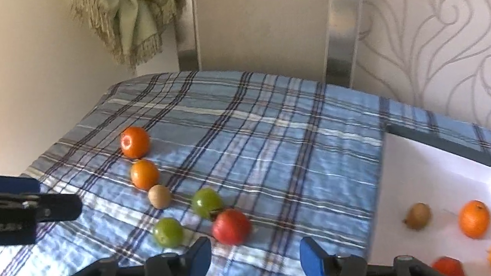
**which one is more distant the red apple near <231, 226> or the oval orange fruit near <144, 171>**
The oval orange fruit is deeper.

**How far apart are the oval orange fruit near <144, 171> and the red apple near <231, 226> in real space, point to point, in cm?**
I get 11.9 centimetres.

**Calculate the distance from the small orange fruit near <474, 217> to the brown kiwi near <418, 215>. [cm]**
approx 6.2 centimetres

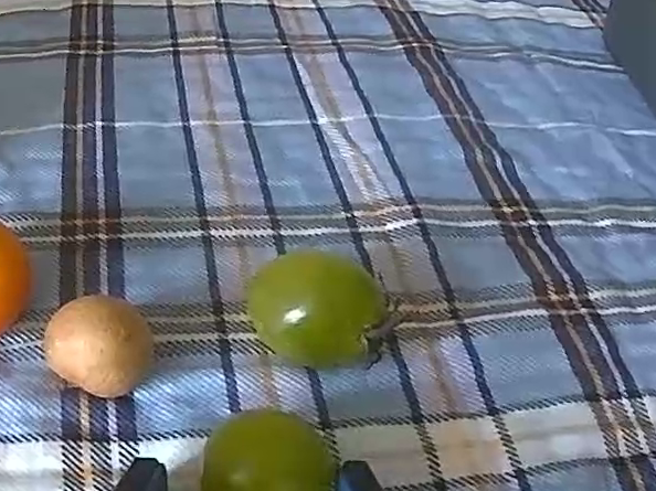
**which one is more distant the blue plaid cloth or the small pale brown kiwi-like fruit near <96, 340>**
The blue plaid cloth is deeper.

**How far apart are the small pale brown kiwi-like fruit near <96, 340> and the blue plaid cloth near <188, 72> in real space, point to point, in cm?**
I get 13.8 centimetres.

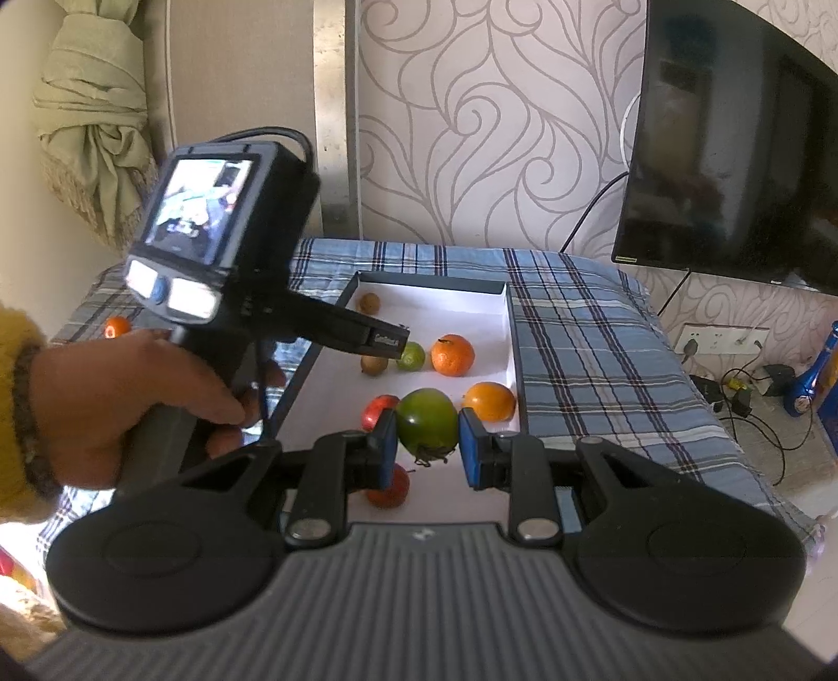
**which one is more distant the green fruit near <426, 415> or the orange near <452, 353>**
The orange is deeper.

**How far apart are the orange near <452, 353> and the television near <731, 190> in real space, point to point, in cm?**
I get 61.6 centimetres.

